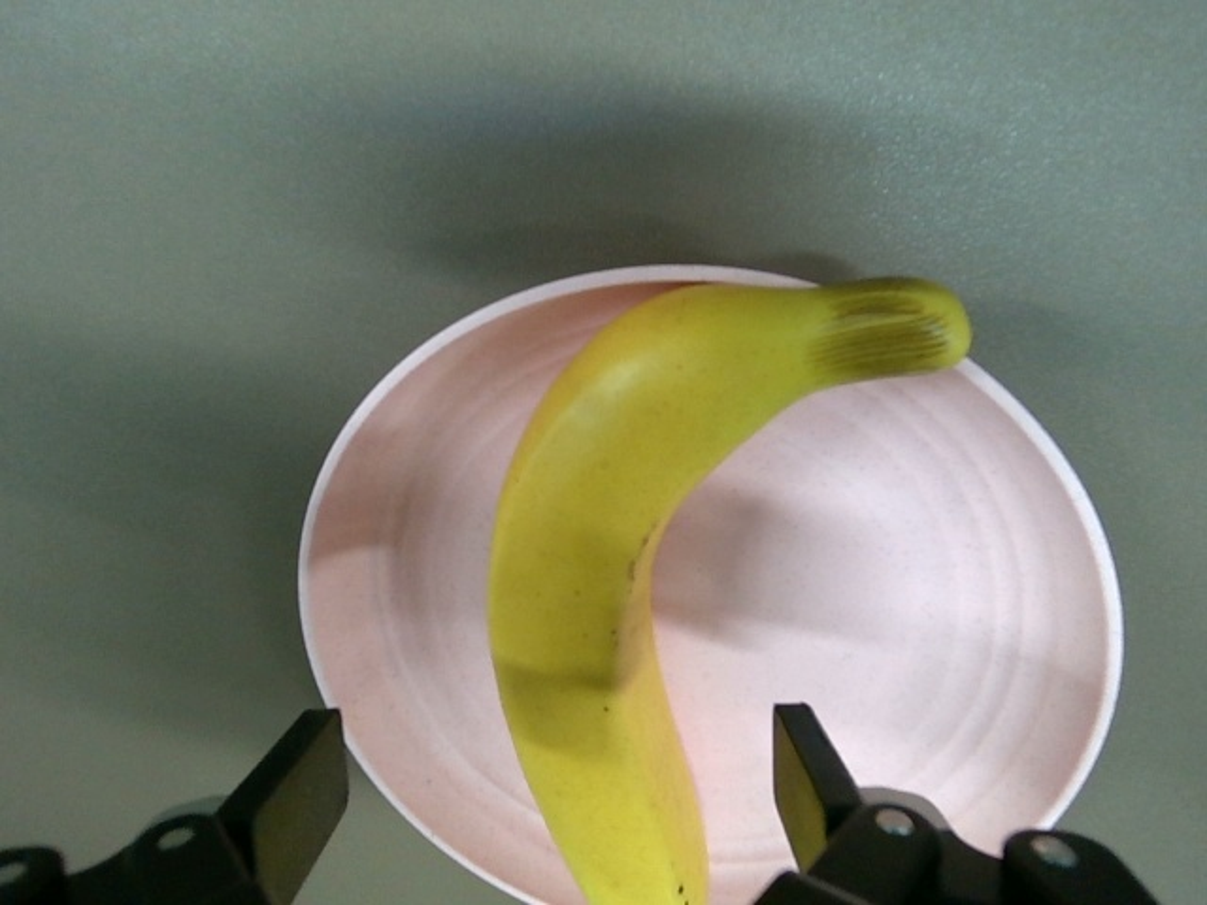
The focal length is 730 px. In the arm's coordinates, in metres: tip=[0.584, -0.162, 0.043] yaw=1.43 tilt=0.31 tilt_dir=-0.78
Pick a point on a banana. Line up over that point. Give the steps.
Banana: pixel (623, 623)
Going straight down, the gripper lands at: (560, 718)
Gap right in the picture: about 0.013 m
Gap up in the picture: about 0.023 m
Picture right, in the arm's axes = (cos(yaw), sin(yaw)) = (cos(1.43), sin(1.43)) = (0.140, 0.990)
Picture up, in the arm's axes = (-sin(yaw), cos(yaw)) = (-0.990, 0.140)
Move = gap right * picture right + gap up * picture up = 0.013 * (0.140, 0.990) + 0.023 * (-0.990, 0.140) = (-0.021, 0.016) m
New position = tip + move = (0.584, -0.162) + (-0.021, 0.016) = (0.563, -0.146) m
Length of the move = sqrt((-0.021)^2 + 0.016^2) = 0.026 m
Lined up before the move (within 0.02 m)? 0.026 >= 0.02, so no
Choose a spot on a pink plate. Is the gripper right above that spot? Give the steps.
Pink plate: pixel (943, 585)
Going straight down, the gripper lands at: (560, 718)
Gap right in the picture: about 0.087 m
Gap up in the picture: about 0.021 m
Picture right, in the arm's axes = (cos(yaw), sin(yaw)) = (cos(1.43), sin(1.43)) = (0.140, 0.990)
Picture up, in the arm's axes = (-sin(yaw), cos(yaw)) = (-0.990, 0.140)
Move = gap right * picture right + gap up * picture up = 0.087 * (0.140, 0.990) + 0.021 * (-0.990, 0.140) = (-0.009, 0.089) m
New position = tip + move = (0.584, -0.162) + (-0.009, 0.089) = (0.575, -0.073) m
Length of the move = sqrt((-0.009)^2 + 0.089^2) = 0.089 m
Lined up (within 0.02 m)? 0.089 >= 0.02, so no
